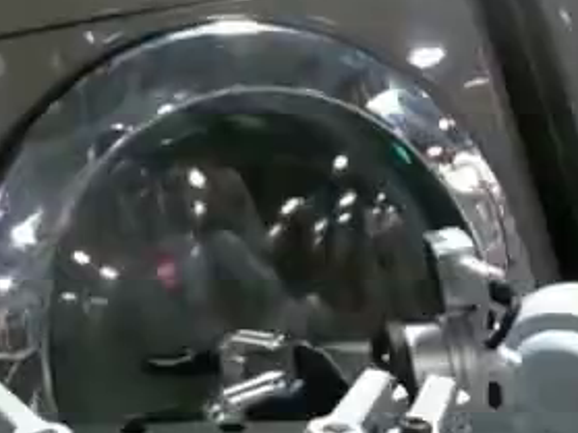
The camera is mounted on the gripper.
Q: How far into the scene is the point at x=237, y=284, counting from the camera, in cm?
A: It's about 61.8 cm away.
Q: I'm wondering how far the point at x=100, y=291 is from the door at x=102, y=150. Answer in cm.
A: Approximately 12.3 cm.
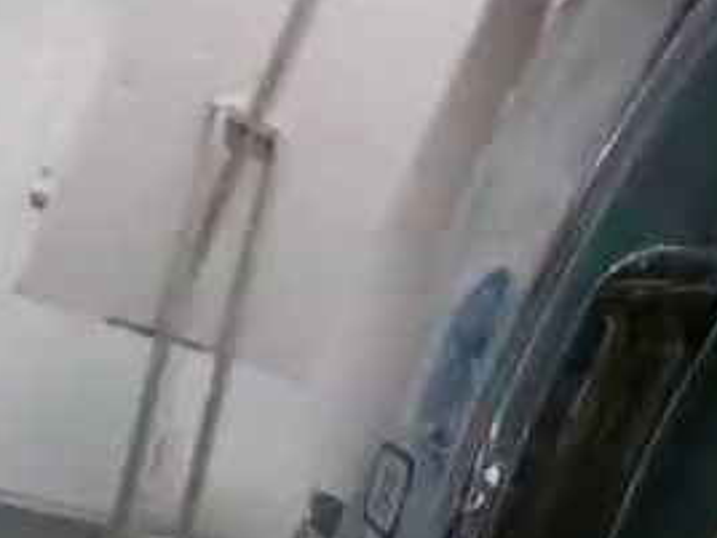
Q: How far into the scene is the point at x=28, y=116, counting from the camera, in cm?
A: It's about 309.1 cm away.
Q: I'm wondering how far the point at x=28, y=116 is from the point at x=62, y=448. Answer in cm.
A: Approximately 121.1 cm.
